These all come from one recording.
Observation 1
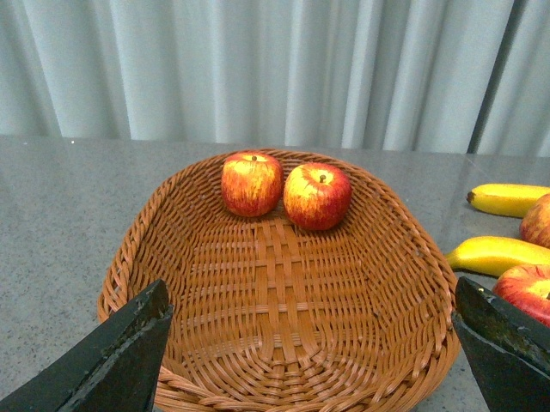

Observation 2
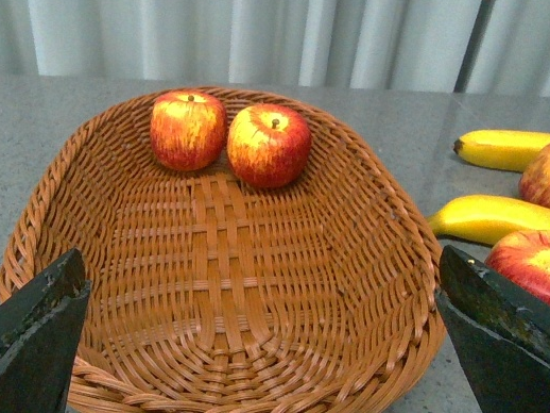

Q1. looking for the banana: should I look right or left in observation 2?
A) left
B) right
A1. B

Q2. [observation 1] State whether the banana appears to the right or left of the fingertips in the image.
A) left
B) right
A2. B

